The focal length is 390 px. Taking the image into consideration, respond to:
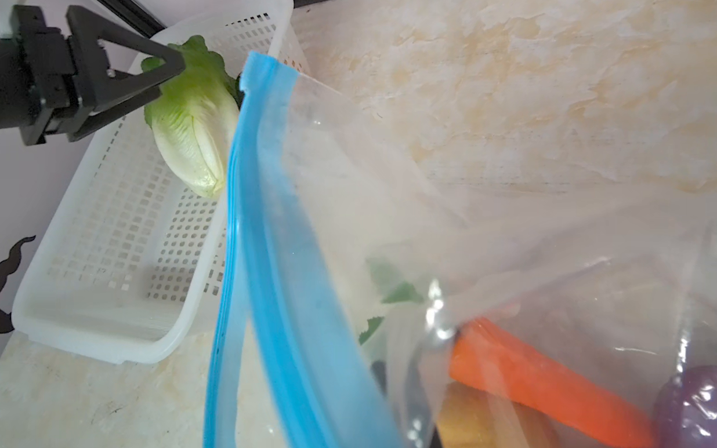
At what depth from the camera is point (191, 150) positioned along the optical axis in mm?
431

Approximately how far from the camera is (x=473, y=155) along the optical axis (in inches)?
13.50

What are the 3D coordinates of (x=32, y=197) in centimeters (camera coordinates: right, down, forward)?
(-52.5, -4.8, 68.4)

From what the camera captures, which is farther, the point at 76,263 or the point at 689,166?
the point at 76,263

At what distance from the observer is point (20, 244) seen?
68.2 centimetres

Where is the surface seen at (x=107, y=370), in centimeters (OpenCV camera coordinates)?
(-28.0, 14.8, 49.9)

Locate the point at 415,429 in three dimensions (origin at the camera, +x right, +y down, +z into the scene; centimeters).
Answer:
(1.1, 3.4, 7.6)

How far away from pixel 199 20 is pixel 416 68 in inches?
10.89

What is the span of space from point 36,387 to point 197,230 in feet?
0.910

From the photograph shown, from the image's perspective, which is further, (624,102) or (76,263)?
(76,263)

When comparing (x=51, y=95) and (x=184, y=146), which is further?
(x=184, y=146)

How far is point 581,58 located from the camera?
0.314 metres

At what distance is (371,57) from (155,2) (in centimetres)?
51.6

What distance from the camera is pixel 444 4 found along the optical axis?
41.6 centimetres

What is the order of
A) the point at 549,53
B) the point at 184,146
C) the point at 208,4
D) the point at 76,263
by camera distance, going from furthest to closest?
the point at 208,4 → the point at 76,263 → the point at 184,146 → the point at 549,53

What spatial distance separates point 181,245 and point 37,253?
5.26 inches

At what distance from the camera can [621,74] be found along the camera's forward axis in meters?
0.293

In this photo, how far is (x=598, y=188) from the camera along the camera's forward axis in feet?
0.920

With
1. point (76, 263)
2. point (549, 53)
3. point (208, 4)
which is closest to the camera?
point (549, 53)

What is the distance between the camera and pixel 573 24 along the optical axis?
1.073 ft

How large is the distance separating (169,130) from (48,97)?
0.167m

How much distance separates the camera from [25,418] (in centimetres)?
54.5

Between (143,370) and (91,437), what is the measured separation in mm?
81
